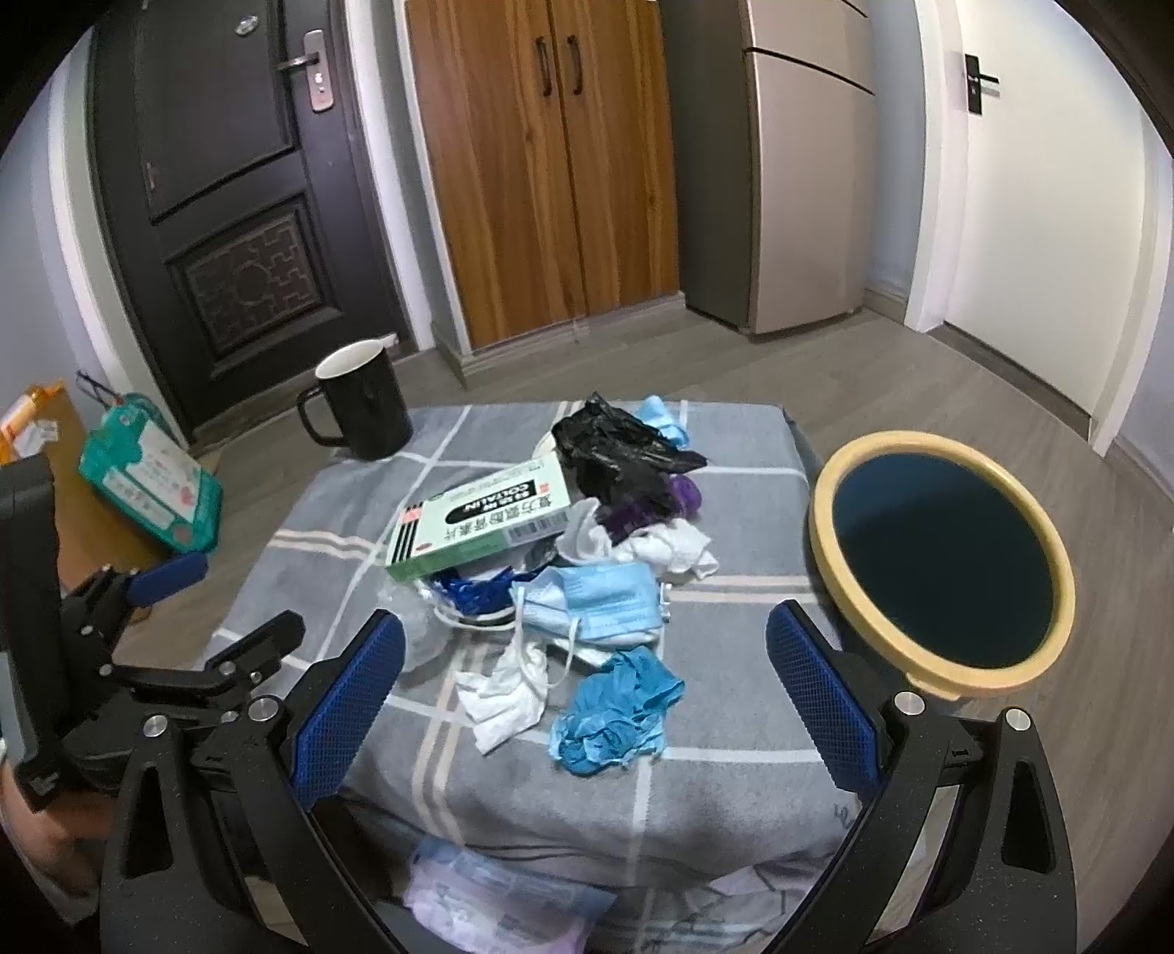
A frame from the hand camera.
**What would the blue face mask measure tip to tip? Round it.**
8 cm

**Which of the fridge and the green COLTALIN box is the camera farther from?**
the fridge

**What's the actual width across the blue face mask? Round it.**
5 cm

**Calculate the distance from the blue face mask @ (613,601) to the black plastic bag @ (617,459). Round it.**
9 cm

